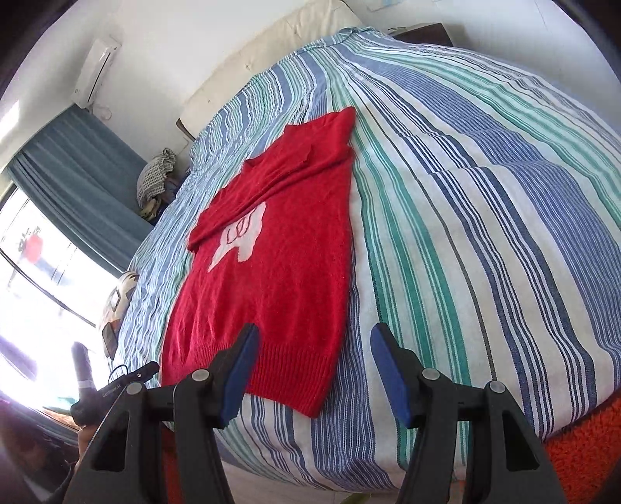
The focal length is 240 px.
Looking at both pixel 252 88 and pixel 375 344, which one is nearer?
pixel 375 344

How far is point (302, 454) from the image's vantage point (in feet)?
0.478

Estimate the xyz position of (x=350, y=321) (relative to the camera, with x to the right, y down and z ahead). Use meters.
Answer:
(0.026, 0.038, 0.167)

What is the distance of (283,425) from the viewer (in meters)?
0.158

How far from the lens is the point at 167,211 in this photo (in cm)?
135.2

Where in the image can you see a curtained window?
(58, 217)

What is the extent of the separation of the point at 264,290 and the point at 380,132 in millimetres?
247

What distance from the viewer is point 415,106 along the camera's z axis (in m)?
0.252

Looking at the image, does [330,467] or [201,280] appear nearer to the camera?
[330,467]

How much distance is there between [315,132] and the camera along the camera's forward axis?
377 millimetres

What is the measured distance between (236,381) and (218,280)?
9.36 inches

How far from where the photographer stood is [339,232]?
0.214m

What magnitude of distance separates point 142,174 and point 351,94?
2.475 m

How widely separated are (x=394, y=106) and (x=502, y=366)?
0.351 m

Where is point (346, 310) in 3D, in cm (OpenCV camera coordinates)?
(2.4, 3.1, 17.4)

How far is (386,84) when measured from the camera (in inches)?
13.02

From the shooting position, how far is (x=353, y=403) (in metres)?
0.137

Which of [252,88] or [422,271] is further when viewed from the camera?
[252,88]
